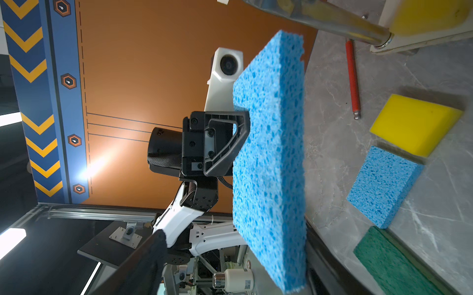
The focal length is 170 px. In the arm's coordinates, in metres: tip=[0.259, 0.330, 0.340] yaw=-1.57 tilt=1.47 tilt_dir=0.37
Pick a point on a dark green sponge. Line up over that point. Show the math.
Dark green sponge: pixel (401, 275)
Spot straight below the gripper: (257, 239)
Gap right in the picture ~ -0.135 m, ignoring height (the point only appears right of the landing spot because of the viewpoint)
Gap up in the picture ~ -0.003 m
Picture right, in the arm's axes = (cos(yaw), sin(yaw)) = (cos(-1.57), sin(-1.57)) = (0.001, -1.000)
Picture up, in the arm's axes = (-sin(yaw), cos(yaw)) = (1.000, 0.001)
Move = gap right * picture right + gap up * picture up = -0.135 * (0.001, -1.000) + (-0.003) * (1.000, 0.001) = (-0.003, 0.135) m
Goal = tip + move = (0.259, 0.330) + (-0.003, 0.135) = (0.256, 0.465) m
Distance to move = sqrt((-0.003)**2 + 0.135**2) = 0.135 m
Lined up before the move (within 0.02 m)? 0.135 >= 0.02, so no
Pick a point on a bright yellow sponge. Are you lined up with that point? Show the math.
Bright yellow sponge: pixel (413, 123)
Spot straight below the gripper: (257, 239)
Gap right in the picture ~ 0.007 m
Gap up in the picture ~ 0.166 m
Picture right, in the arm's axes = (cos(yaw), sin(yaw)) = (cos(-1.57), sin(-1.57)) = (0.001, -1.000)
Picture up, in the arm's axes = (-sin(yaw), cos(yaw)) = (1.000, 0.001)
Move = gap right * picture right + gap up * picture up = 0.007 * (0.001, -1.000) + 0.166 * (1.000, 0.001) = (0.166, -0.007) m
Goal = tip + move = (0.259, 0.330) + (0.166, -0.007) = (0.425, 0.323) m
Distance to move = sqrt(0.166**2 + (-0.007)**2) = 0.166 m
Lined up (within 0.02 m)? 0.166 >= 0.02, so no
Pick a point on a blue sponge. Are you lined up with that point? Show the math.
Blue sponge: pixel (268, 87)
Spot straight below the gripper: (257, 239)
Gap right in the picture ~ 0.058 m
Gap up in the picture ~ 0.057 m
Picture right, in the arm's axes = (cos(yaw), sin(yaw)) = (cos(-1.57), sin(-1.57)) = (0.001, -1.000)
Picture up, in the arm's axes = (-sin(yaw), cos(yaw)) = (1.000, 0.001)
Move = gap right * picture right + gap up * picture up = 0.058 * (0.001, -1.000) + 0.057 * (1.000, 0.001) = (0.057, -0.058) m
Goal = tip + move = (0.259, 0.330) + (0.057, -0.058) = (0.316, 0.272) m
Distance to move = sqrt(0.057**2 + (-0.058)**2) = 0.081 m
Lined up (within 0.02 m)? 0.081 >= 0.02, so no
